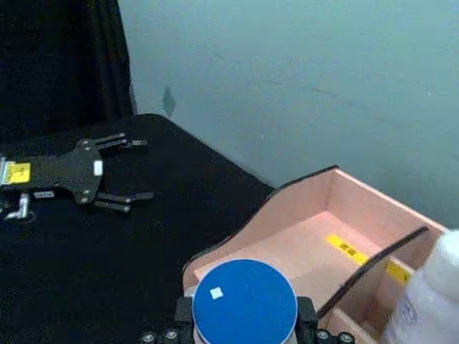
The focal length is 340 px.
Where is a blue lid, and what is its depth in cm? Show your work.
Position in the image: (245, 301)
Opposite edges: (193, 309), (297, 309)
Size in pixels = 297 - 193 = 104 px
Physical size ≈ 4.6 cm
Depth = focal length · physical size / size in pixels = 340 · 4.6 / 104 = 15.0 cm
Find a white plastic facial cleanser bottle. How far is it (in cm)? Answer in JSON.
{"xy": [444, 310], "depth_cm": 18.2}
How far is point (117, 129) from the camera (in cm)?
78.0
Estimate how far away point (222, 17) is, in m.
0.53
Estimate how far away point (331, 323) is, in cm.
25.3
